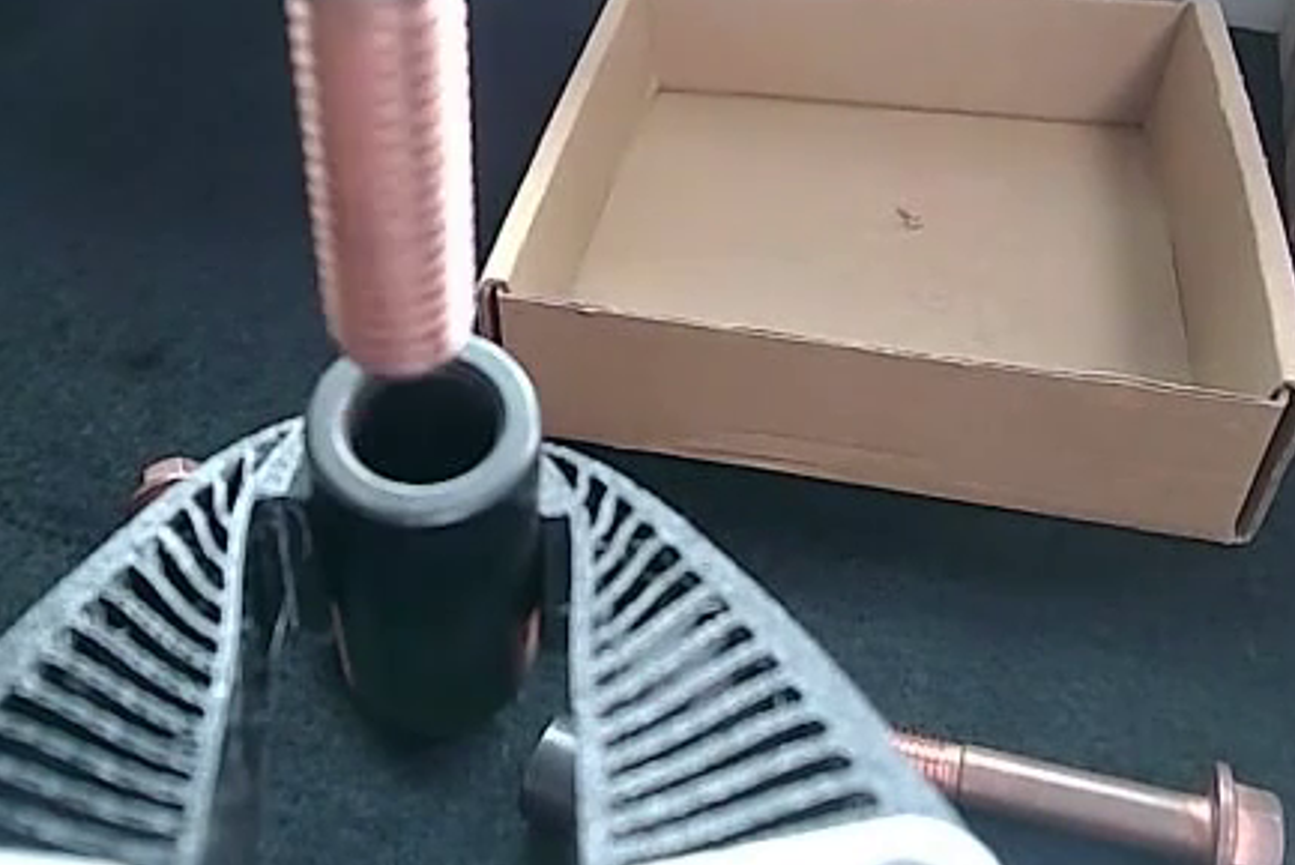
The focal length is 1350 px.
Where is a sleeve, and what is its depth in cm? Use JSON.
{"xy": [423, 597], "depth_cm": 11.4}
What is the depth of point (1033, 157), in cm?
36.7
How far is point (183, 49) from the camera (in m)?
0.456
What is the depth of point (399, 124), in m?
0.089
